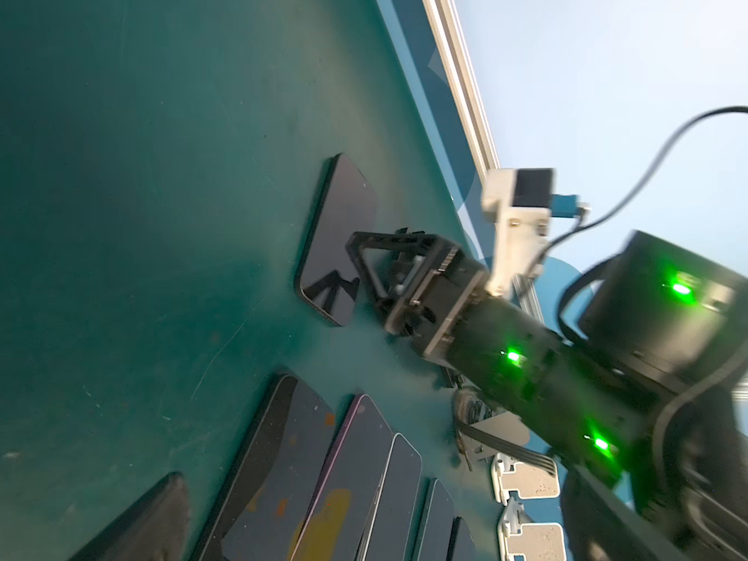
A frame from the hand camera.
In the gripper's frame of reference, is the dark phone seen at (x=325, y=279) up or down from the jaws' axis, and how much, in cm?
6.5 cm down
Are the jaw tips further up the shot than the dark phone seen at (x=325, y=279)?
no
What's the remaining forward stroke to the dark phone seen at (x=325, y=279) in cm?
about 20.2 cm
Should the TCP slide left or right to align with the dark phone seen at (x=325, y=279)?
left
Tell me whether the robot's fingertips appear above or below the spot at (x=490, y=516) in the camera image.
above
